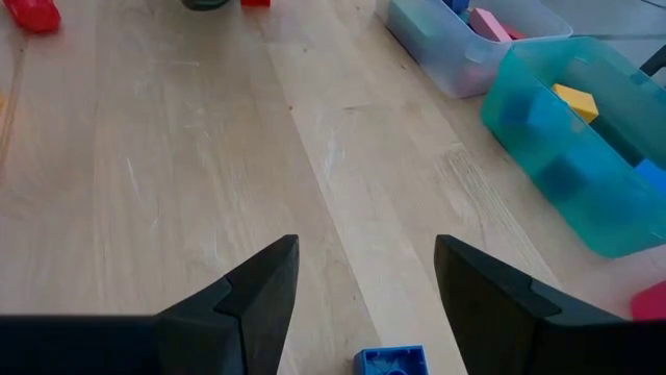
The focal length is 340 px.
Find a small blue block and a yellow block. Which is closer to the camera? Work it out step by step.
Small blue block: pixel (387, 359), depth ≈ 16.9 cm
Yellow block: pixel (579, 99), depth ≈ 31.7 cm
Depths: 16.9 < 31.7
Closer to the camera: small blue block
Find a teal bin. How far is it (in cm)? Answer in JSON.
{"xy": [593, 165], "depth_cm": 23.6}
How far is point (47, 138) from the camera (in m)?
0.222
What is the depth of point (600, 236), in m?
0.246
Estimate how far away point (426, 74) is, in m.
0.348
